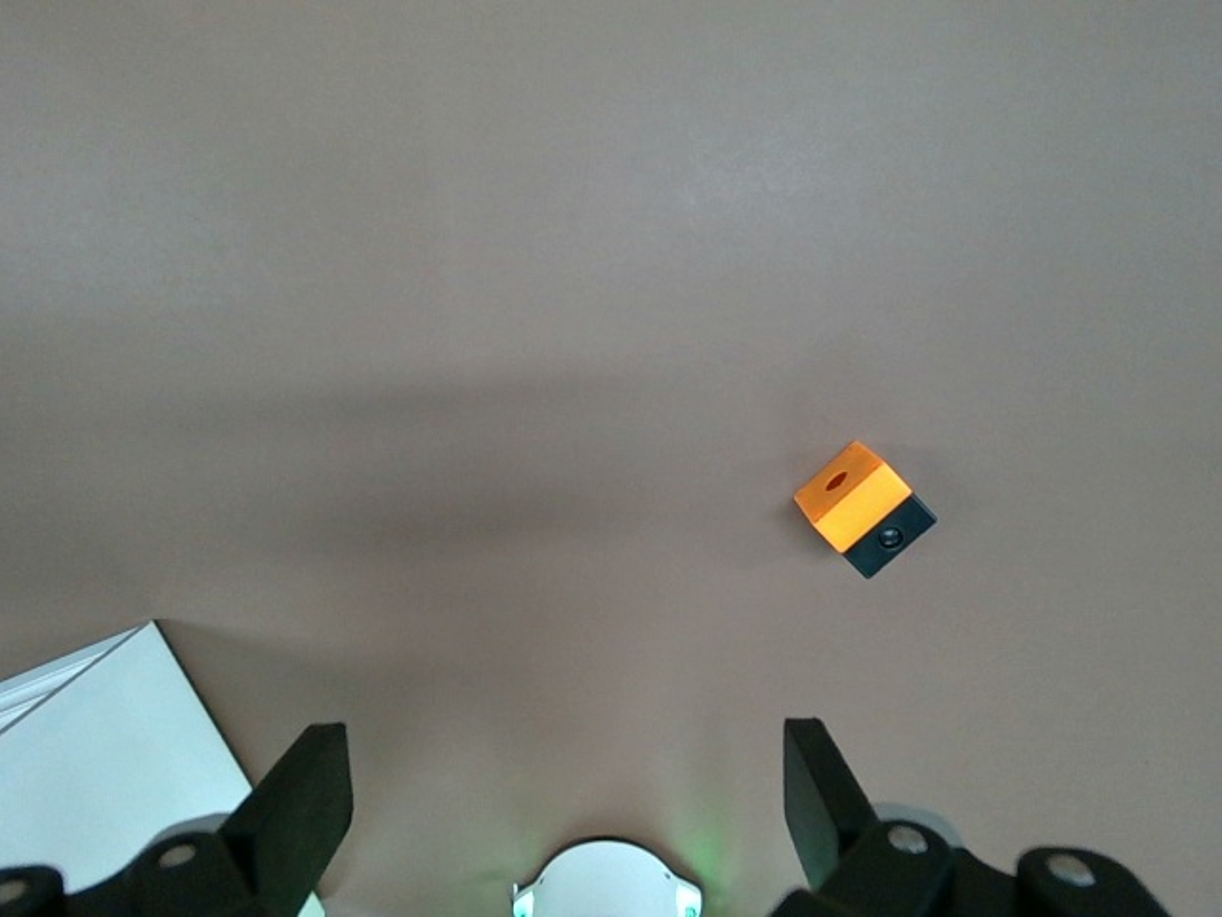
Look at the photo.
To fit around the orange block, the fingers should spread 2.7in.
The depth of the orange block is 21.8in.
